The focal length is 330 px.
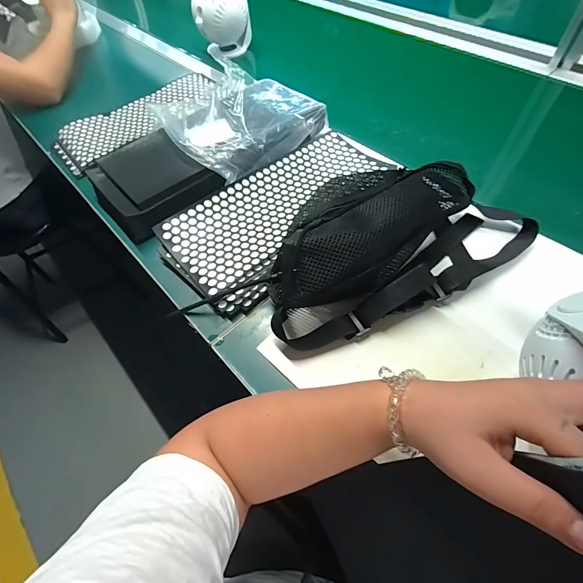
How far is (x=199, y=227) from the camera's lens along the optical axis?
0.435m

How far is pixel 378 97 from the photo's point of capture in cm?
95.3

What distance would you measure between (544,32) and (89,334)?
1738 millimetres

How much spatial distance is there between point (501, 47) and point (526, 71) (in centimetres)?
9.7

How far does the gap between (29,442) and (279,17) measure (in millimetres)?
1543

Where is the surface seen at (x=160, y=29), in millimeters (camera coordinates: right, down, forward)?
(-682, -1370, 1702)

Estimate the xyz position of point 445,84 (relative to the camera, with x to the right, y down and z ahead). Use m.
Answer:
(0.392, -0.526, 0.830)

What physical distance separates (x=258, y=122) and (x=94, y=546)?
507 millimetres

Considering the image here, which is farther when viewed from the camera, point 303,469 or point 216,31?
point 216,31

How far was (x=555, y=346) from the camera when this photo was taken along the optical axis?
8.45 inches

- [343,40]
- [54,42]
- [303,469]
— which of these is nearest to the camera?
[303,469]

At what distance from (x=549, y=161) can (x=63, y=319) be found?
1585 millimetres

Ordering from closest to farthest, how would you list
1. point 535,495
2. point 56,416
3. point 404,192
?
point 535,495 → point 404,192 → point 56,416

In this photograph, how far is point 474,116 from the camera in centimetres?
79.4

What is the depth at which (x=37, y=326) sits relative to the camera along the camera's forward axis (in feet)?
4.033

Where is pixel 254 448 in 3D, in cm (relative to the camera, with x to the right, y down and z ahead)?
(-2.9, 12.2, 25.2)

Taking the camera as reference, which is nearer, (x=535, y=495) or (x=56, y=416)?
(x=535, y=495)

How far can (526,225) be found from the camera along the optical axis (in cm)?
41.0

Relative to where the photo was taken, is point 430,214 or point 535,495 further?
point 430,214

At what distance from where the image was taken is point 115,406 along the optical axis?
1.134 meters

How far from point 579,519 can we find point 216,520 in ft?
0.673

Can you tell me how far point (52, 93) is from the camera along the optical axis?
2.200ft

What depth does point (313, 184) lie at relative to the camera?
1.571 feet
